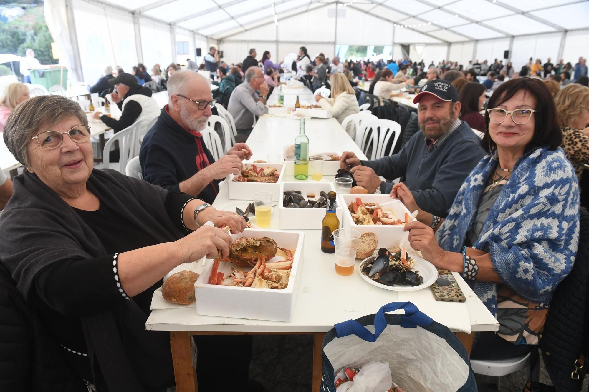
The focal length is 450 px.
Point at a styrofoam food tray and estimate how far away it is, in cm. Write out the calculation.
Position in the image: (249, 295)
Edge pixels: (199, 313), (301, 258)
Size in the image = √((301 − 199)² + (313 − 258)²) = 116 px
Actual size ≈ 29.3 cm
Distance = focal length × actual size ÷ size in the image = 450 × 29.3 ÷ 116 = 113.7 cm
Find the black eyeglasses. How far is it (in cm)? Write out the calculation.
Position in the image: (59, 136)
Edge pixels: (31, 138), (89, 132)
Size in the image = √((89 − 31)² + (138 − 132)²) = 58 px
Actual size ≈ 16.3 cm
Distance = focal length × actual size ÷ size in the image = 450 × 16.3 ÷ 58 = 126.5 cm
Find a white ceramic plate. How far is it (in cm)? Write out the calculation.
Position in the image: (418, 266)
Edge pixels: (362, 278), (437, 273)
Size in the image = √((437 − 362)² + (278 − 273)²) = 75 px
Actual size ≈ 22.3 cm
Distance = focal length × actual size ÷ size in the image = 450 × 22.3 ÷ 75 = 133.8 cm
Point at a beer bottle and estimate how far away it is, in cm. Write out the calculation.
Position in the image: (329, 225)
Edge pixels: (327, 252), (332, 192)
Size in the image = √((332 − 327)² + (252 − 192)²) = 60 px
Actual size ≈ 19.6 cm
Distance = focal length × actual size ÷ size in the image = 450 × 19.6 ÷ 60 = 147.0 cm
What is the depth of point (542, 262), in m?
1.280
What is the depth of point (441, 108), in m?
2.038
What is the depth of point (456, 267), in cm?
135.4
